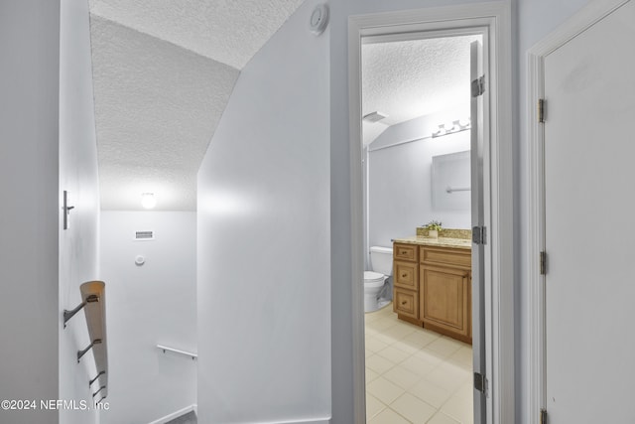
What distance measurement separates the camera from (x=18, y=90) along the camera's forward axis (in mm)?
700

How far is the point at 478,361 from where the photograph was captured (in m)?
1.30

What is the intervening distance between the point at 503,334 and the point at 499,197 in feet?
2.06

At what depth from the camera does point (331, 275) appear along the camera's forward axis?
1207 millimetres

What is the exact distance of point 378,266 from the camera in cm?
373

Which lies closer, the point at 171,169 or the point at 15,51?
the point at 15,51

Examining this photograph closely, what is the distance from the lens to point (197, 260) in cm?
329

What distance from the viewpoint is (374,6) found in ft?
3.98

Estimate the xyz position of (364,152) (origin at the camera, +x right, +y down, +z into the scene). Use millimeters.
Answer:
(751, -949, 4066)

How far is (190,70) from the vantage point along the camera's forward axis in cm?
178

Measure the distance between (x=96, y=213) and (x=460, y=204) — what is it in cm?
382

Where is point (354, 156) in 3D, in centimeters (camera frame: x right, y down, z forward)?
(18, -26, 121)

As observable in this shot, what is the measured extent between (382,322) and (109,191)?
346cm

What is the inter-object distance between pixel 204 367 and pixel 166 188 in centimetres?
202

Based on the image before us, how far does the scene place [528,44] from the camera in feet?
3.67

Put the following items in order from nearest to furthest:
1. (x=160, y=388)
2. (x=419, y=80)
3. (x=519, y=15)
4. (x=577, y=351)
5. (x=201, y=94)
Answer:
(x=577, y=351)
(x=519, y=15)
(x=201, y=94)
(x=419, y=80)
(x=160, y=388)

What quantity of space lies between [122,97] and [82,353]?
5.46ft

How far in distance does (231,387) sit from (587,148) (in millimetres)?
2663

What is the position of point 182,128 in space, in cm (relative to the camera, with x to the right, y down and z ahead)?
(-117, -72, 221)

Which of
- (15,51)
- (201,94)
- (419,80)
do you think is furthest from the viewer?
(419,80)

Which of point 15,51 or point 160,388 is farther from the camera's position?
point 160,388

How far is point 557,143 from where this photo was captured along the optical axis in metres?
1.01

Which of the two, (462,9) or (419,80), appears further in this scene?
(419,80)
